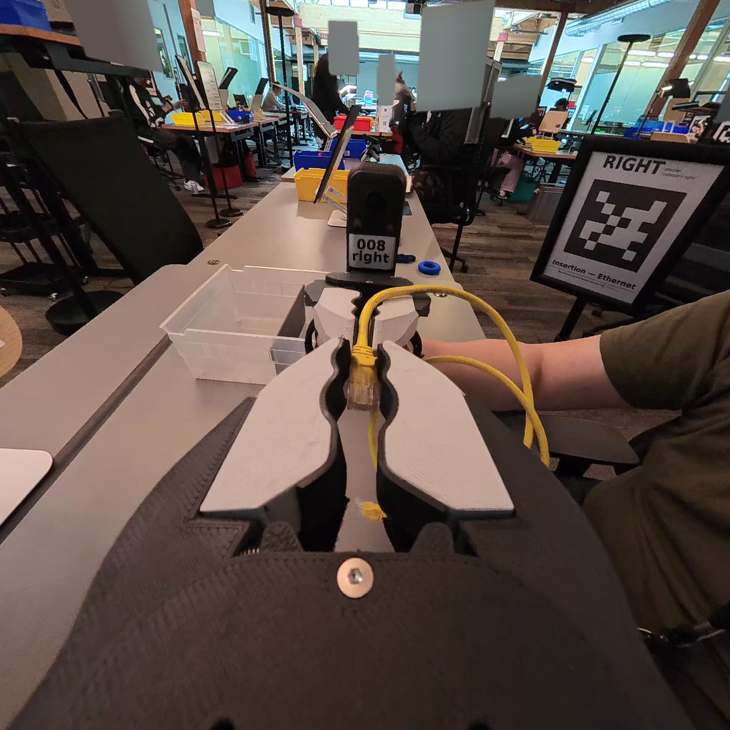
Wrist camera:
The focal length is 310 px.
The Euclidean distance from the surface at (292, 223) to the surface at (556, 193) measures 376.6cm.
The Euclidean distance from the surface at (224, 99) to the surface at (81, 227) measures 251.1cm.
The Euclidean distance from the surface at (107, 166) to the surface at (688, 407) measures 128.6cm.
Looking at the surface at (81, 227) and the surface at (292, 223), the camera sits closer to the surface at (292, 223).
